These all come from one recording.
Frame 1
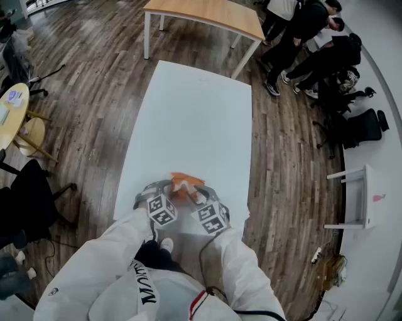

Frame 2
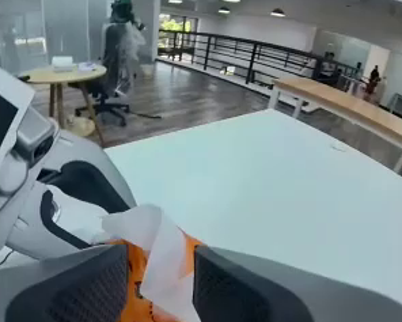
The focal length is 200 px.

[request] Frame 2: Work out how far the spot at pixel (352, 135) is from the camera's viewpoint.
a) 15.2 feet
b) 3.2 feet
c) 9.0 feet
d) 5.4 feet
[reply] c
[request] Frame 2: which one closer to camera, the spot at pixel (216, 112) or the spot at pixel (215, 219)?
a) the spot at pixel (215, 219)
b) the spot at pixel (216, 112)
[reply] a
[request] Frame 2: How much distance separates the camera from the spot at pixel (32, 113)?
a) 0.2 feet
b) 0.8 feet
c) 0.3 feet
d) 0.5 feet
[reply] c
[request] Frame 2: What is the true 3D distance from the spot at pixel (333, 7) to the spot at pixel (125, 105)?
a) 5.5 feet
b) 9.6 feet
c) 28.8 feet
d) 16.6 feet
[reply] d
